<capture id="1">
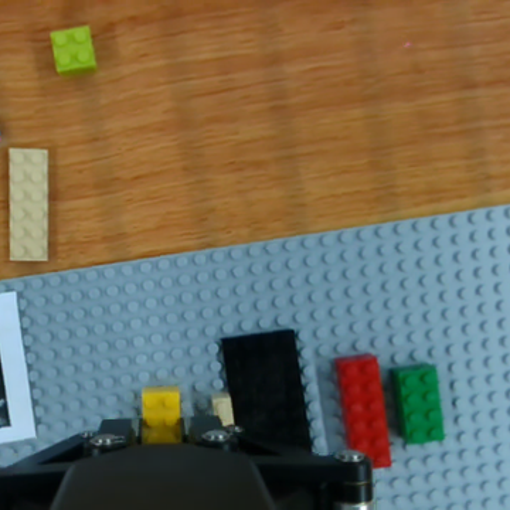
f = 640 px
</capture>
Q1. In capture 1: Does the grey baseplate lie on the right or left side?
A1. right

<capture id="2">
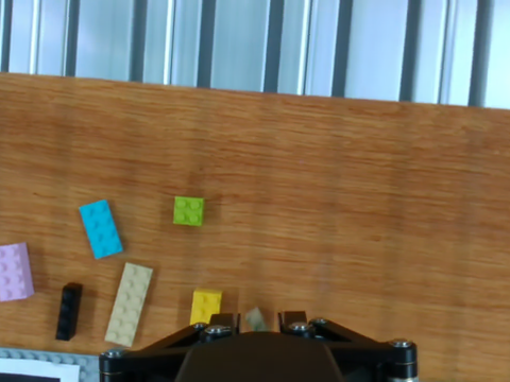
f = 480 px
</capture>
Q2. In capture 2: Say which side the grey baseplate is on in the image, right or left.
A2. left

